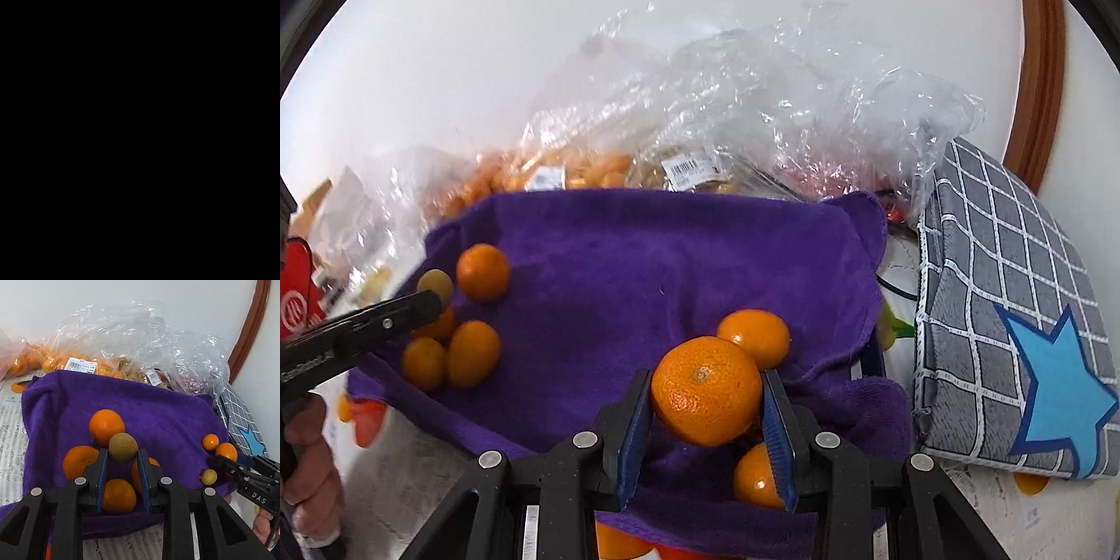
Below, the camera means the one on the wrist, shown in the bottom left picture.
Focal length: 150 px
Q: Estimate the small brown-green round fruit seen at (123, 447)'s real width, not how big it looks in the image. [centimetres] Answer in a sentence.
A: For the small brown-green round fruit seen at (123, 447), the width is 2.4 cm.
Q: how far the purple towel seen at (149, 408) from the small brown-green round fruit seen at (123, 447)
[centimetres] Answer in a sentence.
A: Measured in 3D, the distance from the purple towel seen at (149, 408) to the small brown-green round fruit seen at (123, 447) is 16.2 cm.
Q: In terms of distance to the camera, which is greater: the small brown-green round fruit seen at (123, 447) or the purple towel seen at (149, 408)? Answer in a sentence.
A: Of the small brown-green round fruit seen at (123, 447) and the purple towel seen at (149, 408), the camera is farther from the purple towel.
